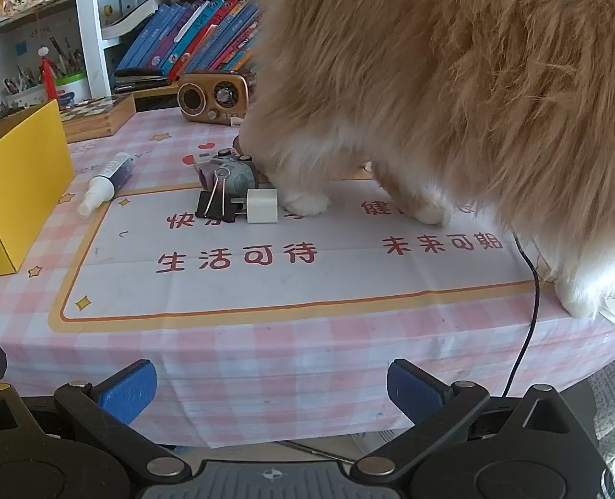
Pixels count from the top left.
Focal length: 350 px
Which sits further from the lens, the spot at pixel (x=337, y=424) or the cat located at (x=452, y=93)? the spot at pixel (x=337, y=424)
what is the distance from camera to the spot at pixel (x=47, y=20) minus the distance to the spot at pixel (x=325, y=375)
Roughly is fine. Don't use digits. four hundred twenty-six millimetres
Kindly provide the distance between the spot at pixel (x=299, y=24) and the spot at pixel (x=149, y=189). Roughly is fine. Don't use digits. two hundred sixty-one millimetres
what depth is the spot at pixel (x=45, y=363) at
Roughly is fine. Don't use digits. two hundred fifteen millimetres
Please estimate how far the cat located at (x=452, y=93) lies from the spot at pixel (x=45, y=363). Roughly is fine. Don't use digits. three hundred forty-six millimetres
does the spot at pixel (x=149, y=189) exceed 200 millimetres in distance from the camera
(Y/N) Y
